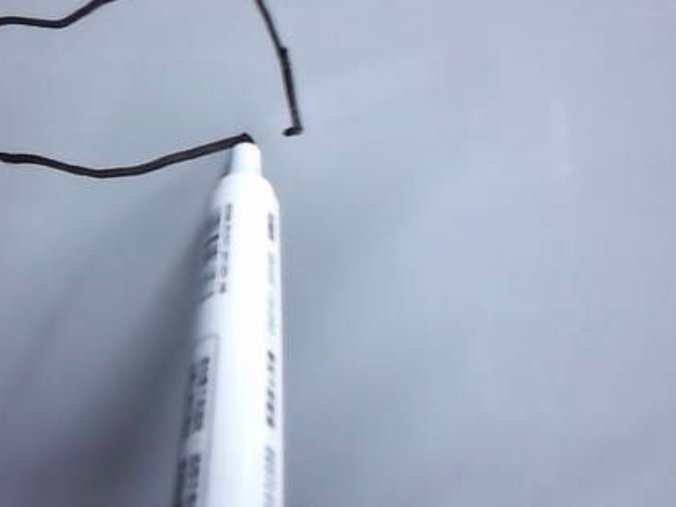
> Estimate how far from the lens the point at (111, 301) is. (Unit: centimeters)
20.4
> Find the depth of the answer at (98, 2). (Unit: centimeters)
15.8
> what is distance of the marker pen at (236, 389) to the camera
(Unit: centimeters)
10.4
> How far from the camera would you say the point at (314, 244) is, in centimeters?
18.1
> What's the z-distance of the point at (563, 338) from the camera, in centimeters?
18.2
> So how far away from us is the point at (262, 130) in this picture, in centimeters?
16.7
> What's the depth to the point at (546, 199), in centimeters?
16.3
